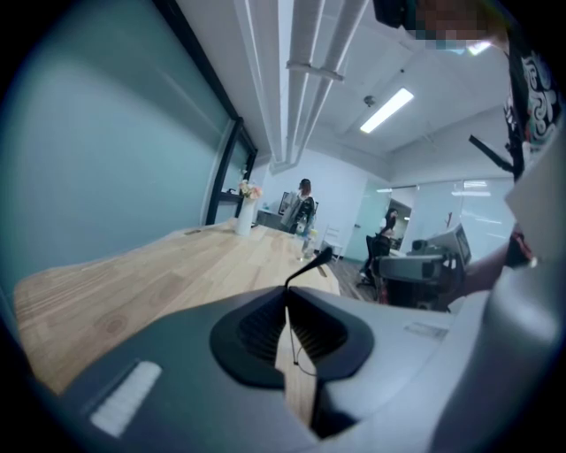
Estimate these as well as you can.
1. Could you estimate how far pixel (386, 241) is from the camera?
Close to 1.69 metres.
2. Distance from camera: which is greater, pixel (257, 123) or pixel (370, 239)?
It would be pixel (370, 239).
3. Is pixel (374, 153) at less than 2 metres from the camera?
nope
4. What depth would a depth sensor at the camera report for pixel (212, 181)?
It's 1.25 metres away.
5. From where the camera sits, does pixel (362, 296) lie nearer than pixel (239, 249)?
nope
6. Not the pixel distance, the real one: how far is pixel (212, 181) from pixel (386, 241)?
I get 2.39 metres.
